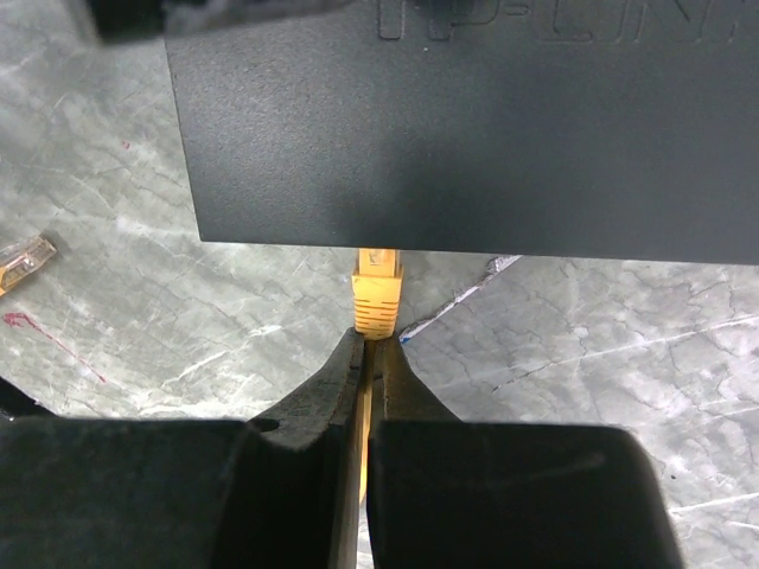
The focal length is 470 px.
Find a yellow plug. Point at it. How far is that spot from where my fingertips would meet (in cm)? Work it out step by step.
Where the fingertips would meet: pixel (371, 340), depth ≈ 14.9 cm
Yellow plug: pixel (377, 277), depth ≈ 12.5 cm
Forward = object depth - fingertip depth = 12.5 - 14.9 = -2.4 cm
Right of the fingertips ≈ 0.2 cm
Down from the fingertips ≈ -2.0 cm
Total distance = sqrt(forward^2 + right^2 + down^2) = sqrt((-2.4)^2 + 0.2^2 + (-2.0)^2) = 3.1 cm
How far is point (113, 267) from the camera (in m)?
0.149
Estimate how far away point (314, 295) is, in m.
0.146
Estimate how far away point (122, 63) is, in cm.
12.1
